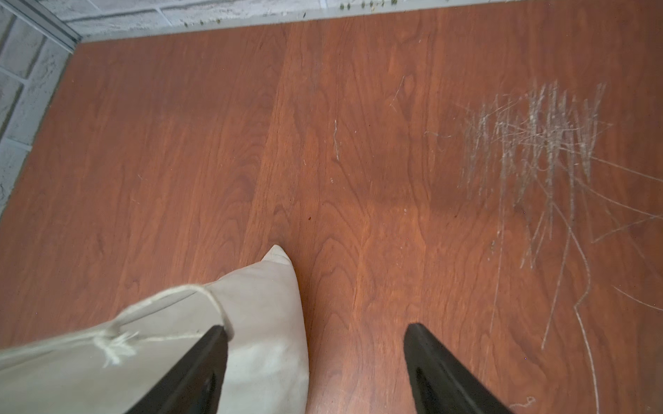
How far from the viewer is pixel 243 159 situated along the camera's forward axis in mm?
324

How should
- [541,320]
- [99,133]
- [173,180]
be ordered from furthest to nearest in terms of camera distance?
[99,133] > [173,180] > [541,320]

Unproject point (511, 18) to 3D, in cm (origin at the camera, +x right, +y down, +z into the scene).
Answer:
(21.4, -20.9, 29.2)

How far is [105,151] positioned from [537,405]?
639 millimetres

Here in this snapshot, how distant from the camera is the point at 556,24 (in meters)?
0.279

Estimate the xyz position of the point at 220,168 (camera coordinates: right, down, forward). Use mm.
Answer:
(-159, -52, 329)

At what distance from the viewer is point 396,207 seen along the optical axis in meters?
0.268

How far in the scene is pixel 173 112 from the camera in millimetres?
374

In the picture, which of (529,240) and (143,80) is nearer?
(529,240)

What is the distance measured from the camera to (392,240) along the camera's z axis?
26.1 centimetres

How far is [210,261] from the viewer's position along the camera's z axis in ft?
0.977

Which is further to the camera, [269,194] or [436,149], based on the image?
[269,194]

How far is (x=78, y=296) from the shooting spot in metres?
0.327

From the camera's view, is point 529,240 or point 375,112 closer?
point 529,240

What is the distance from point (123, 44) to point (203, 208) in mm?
409

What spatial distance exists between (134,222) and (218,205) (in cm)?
14.4

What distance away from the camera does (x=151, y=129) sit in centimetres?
37.6

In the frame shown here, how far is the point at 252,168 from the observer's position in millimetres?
318

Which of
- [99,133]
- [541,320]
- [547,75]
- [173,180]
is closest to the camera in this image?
[541,320]

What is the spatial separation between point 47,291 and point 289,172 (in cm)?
42.3

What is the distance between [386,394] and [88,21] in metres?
0.802

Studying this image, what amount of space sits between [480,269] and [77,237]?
0.562 meters

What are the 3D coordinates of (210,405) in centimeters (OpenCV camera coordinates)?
(-4.2, 6.4, 8.0)
